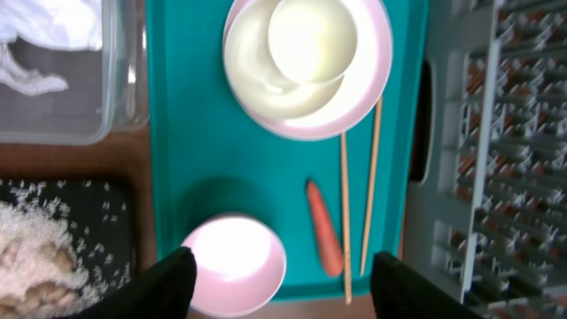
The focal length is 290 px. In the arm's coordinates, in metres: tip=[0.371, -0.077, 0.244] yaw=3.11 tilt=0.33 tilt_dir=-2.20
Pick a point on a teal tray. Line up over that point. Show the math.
Teal tray: at (231, 168)
Going straight down, the gripper lands at: (242, 151)
Gap right in the picture: about -0.013 m
Gap up in the picture: about -0.020 m
Picture right, in the arm's axes = (cos(yaw), sin(yaw)) = (cos(3.11), sin(3.11)) = (-1.000, 0.032)
Picture up, in the arm's axes = (-sin(yaw), cos(yaw)) = (-0.032, -1.000)
Move = gap right * picture right + gap up * picture up = -0.013 * (-1.000, 0.032) + (-0.020) * (-0.032, -1.000) = (0.014, 0.020) m
Target = tip + move = (0.371, -0.077) + (0.014, 0.020) = (0.385, -0.057) m
Length of the move = sqrt(0.014^2 + 0.020^2) = 0.024 m
Lined up to begin with (within 0.02 m)? 0.024 >= 0.02, so no
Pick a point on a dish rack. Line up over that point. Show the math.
Dish rack: at (507, 91)
Going straight down, the gripper lands at: (242, 151)
Gap right in the picture: about 0.336 m
Gap up in the picture: about 0.074 m
Picture right, in the arm's axes = (cos(yaw), sin(yaw)) = (cos(3.11), sin(3.11)) = (-1.000, 0.032)
Picture up, in the arm's axes = (-sin(yaw), cos(yaw)) = (-0.032, -1.000)
Move = gap right * picture right + gap up * picture up = 0.336 * (-1.000, 0.032) + 0.074 * (-0.032, -1.000) = (-0.338, -0.063) m
Target = tip + move = (0.371, -0.077) + (-0.338, -0.063) = (0.033, -0.140) m
Length of the move = sqrt((-0.338)^2 + (-0.063)^2) = 0.344 m
Lined up to begin with (within 0.02 m)? 0.344 >= 0.02, so no
